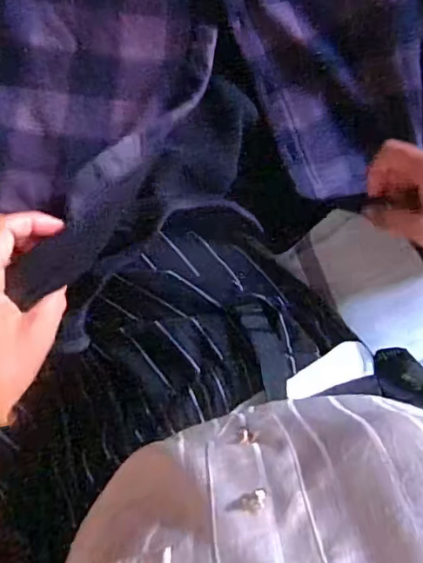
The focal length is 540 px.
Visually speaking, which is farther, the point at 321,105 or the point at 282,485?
the point at 321,105

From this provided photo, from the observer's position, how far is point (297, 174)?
50.9 centimetres

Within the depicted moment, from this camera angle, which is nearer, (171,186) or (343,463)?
(343,463)

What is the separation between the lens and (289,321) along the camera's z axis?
45.0 cm

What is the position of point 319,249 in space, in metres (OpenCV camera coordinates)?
(0.115, -0.040, 0.569)

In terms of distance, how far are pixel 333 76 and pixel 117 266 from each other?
0.900 ft

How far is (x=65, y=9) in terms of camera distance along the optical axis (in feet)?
1.539

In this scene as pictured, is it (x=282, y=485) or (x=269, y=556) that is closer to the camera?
(x=269, y=556)

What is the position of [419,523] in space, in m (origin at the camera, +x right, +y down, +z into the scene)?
(0.081, 0.090, 0.230)

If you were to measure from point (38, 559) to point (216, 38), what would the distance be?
0.467 m

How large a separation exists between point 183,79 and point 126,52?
6.1 centimetres

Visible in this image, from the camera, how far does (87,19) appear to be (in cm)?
47.4

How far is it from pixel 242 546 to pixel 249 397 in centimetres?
14.5

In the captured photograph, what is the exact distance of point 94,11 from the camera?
47.2 centimetres

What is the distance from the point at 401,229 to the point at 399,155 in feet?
0.197

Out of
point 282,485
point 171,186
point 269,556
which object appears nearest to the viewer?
point 269,556

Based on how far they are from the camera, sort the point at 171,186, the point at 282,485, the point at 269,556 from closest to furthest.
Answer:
the point at 269,556 → the point at 282,485 → the point at 171,186

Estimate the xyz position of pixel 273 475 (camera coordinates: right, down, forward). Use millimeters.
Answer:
(30, 89, 280)

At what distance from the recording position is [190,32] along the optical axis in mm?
476

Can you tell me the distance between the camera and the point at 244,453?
0.302 m

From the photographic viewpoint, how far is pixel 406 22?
0.463m

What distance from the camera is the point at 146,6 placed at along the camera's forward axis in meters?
0.470

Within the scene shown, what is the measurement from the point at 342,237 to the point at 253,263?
121 mm
